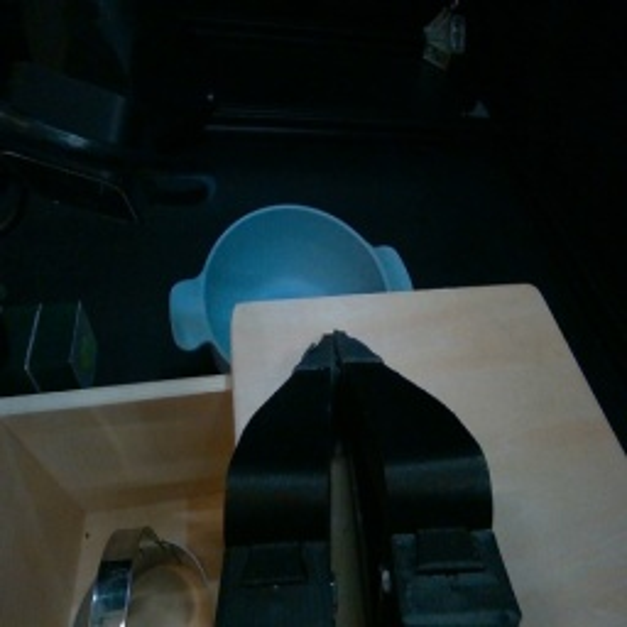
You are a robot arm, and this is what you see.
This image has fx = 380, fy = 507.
So how far away from us is point <292, 525> in this picture?
a: 0.051 m b: 0.101 m c: 0.072 m d: 0.036 m
c
So how far away from us is point <397, 532> in this picture?
a: 0.050 m b: 0.071 m c: 0.102 m d: 0.146 m
b
So how far away from us is point <373, 371> in this picture?
a: 0.304 m b: 0.153 m c: 0.216 m d: 0.108 m
d
So how far away from us is point <231, 500> in this picture?
a: 0.033 m b: 0.072 m
b
So how far away from us is point <260, 603> in this picture?
a: 0.047 m b: 0.066 m c: 0.033 m
b
So how far away from us is point <346, 353> in this picture?
a: 0.209 m b: 0.121 m
b
Determine whether point <442, 461> is located at a distance greater than 0.04 m from the camera.
a: Yes b: No
a
